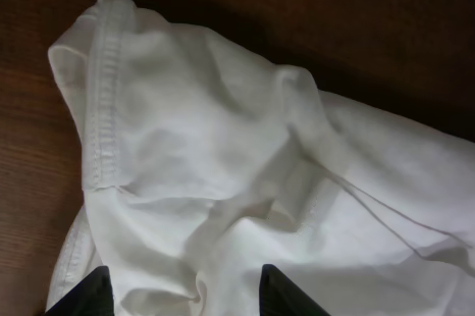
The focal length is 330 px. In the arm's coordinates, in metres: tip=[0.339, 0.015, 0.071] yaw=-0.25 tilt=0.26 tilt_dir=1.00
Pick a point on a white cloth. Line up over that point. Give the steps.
White cloth: at (252, 171)
Where the gripper would land: (176, 214)
Offset right in the picture ≈ 0.034 m
Offset up in the picture ≈ 0.020 m
Picture right, in the arm's axes = (cos(yaw), sin(yaw)) = (cos(-0.25), sin(-0.25)) = (0.969, -0.247)
Picture up, in the arm's axes = (-sin(yaw), cos(yaw)) = (0.247, 0.969)
Move = offset right * picture right + offset up * picture up = 0.034 * (0.969, -0.247) + 0.020 * (0.247, 0.969) = (0.038, 0.011) m
New position = tip + move = (0.339, 0.015) + (0.038, 0.011) = (0.377, 0.026) m
Distance to move = sqrt(0.038^2 + 0.011^2) = 0.040 m
Already lined up (within 0.02 m)? 0.040 >= 0.02, so no
